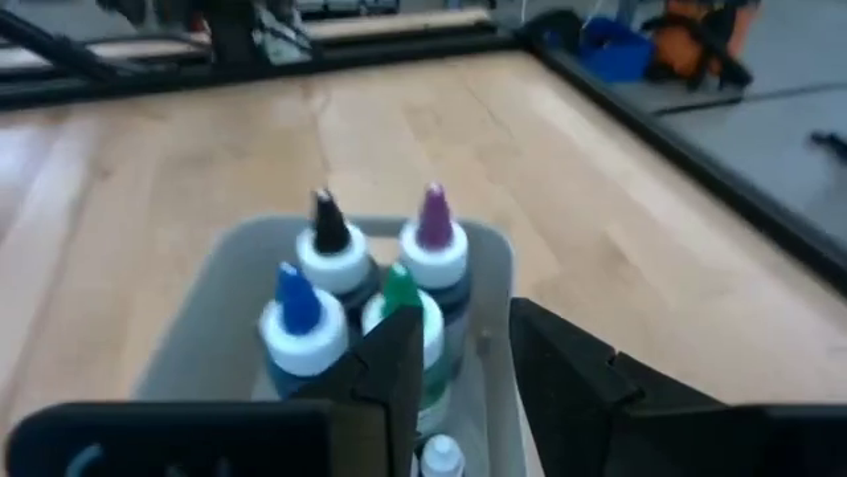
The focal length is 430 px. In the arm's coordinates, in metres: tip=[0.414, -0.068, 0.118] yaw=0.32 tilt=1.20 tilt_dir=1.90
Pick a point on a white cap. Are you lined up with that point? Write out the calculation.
White cap: at (442, 457)
Spot straight below the gripper: below the image
Gap right in the image ≈ -0.006 m
Gap up in the image ≈ 0.004 m
Image right, in the arm's axes = (cos(yaw), sin(yaw)) = (cos(0.32), sin(0.32)) = (0.949, 0.315)
Image up, in the arm's axes = (-sin(yaw), cos(yaw)) = (-0.315, 0.949)
Move = gap right × image right + gap up × image up = -0.006 × (0.949, 0.315) + 0.004 × (-0.315, 0.949) = (-0.007, 0.002) m
Goal = tip + move = (0.414, -0.068) + (-0.007, 0.002) = (0.407, -0.066) m
Distance to move = √((-0.007)² + 0.002²) = 0.007 m
Lined up (within 0.02 m)? 0.007 < 0.02, so yes
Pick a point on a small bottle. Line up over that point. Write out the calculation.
Small bottle: at (305, 319)
Spot straight below the gripper: below the image
Gap right in the image ≈ -0.052 m
Gap up in the image ≈ 0.019 m
Image right, in the arm's axes = (cos(yaw), sin(yaw)) = (cos(0.32), sin(0.32)) = (0.949, 0.315)
Image up, in the arm's axes = (-sin(yaw), cos(yaw)) = (-0.315, 0.949)
Move = gap right × image right + gap up × image up = -0.052 × (0.949, 0.315) + 0.019 × (-0.315, 0.949) = (-0.055, 0.002) m
Goal = tip + move = (0.414, -0.068) + (-0.055, 0.002) = (0.359, -0.066) m
Distance to move = √((-0.055)² + 0.002²) = 0.055 m
Lined up already (within 0.02 m)? 0.055 ≥ 0.02, so no
